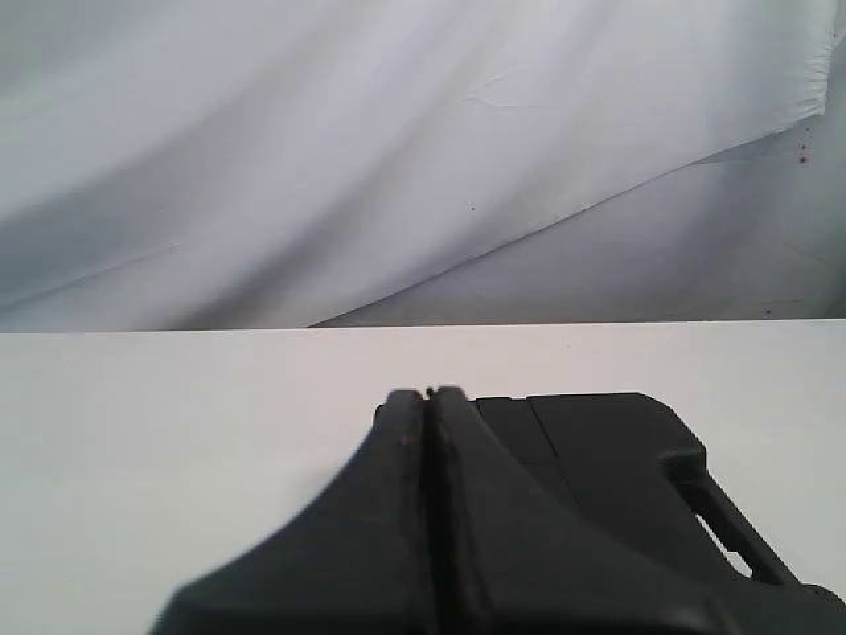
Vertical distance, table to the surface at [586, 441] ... 55 mm
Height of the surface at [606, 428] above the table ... 55 mm
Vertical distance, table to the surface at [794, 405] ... 0 mm
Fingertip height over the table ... 225 mm
